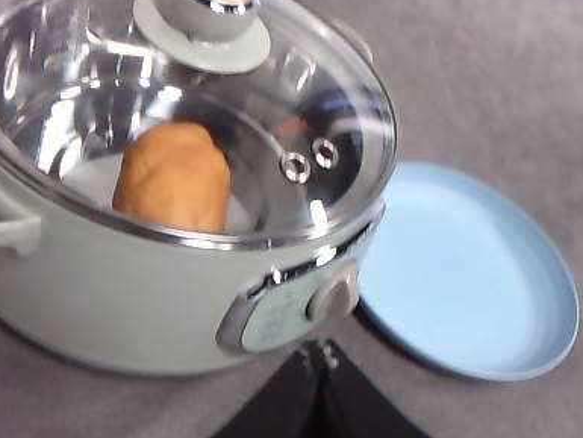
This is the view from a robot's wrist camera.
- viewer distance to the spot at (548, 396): 0.482 metres
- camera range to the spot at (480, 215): 0.580 metres
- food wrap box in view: NO
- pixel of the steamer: (127, 270)
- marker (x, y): marker not visible
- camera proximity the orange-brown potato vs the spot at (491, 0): the orange-brown potato
